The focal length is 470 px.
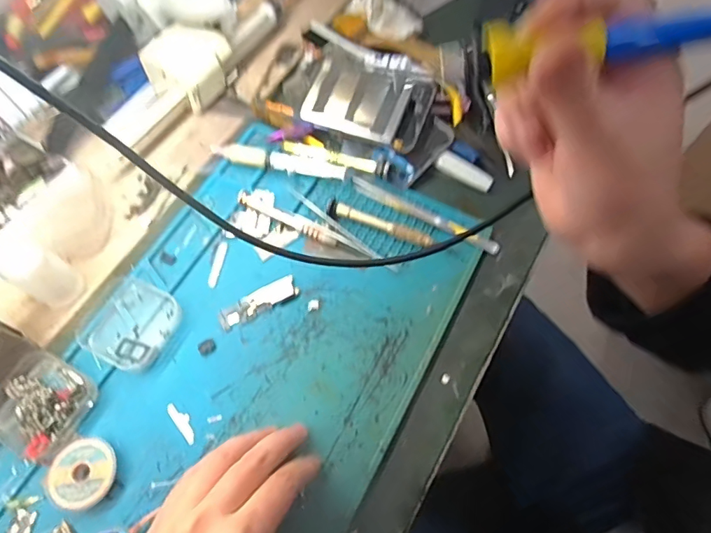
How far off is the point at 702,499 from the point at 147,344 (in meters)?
0.41

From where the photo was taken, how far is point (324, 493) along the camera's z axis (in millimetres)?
315

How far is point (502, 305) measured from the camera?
36.9cm

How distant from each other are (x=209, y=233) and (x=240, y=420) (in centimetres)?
15.9

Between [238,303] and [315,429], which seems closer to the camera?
[315,429]

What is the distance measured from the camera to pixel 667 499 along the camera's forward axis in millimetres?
350

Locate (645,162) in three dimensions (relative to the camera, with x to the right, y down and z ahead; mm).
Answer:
(124, -44, 200)

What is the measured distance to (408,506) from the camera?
31.5 cm

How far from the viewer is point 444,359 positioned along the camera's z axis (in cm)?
35.3

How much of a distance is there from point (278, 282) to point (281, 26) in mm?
289

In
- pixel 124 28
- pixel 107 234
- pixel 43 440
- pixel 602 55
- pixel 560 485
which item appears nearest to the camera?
pixel 602 55

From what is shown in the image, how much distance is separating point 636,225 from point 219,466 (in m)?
0.26

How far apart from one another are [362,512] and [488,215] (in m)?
0.26

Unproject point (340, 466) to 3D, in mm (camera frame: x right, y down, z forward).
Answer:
(-10, 138, 322)

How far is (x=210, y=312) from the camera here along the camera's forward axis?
14.67 inches

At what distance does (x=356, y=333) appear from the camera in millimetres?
363

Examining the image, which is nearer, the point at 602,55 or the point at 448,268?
the point at 602,55

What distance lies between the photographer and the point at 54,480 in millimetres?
314

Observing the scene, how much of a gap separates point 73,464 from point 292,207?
24.9cm

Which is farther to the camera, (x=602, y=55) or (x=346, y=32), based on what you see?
(x=346, y=32)

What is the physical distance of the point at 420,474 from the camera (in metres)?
0.32

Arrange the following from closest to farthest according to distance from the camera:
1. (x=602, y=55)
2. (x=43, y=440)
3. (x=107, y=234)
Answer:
(x=602, y=55)
(x=43, y=440)
(x=107, y=234)

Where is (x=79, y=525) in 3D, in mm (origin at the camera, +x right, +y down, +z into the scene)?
(-184, 172, 311)
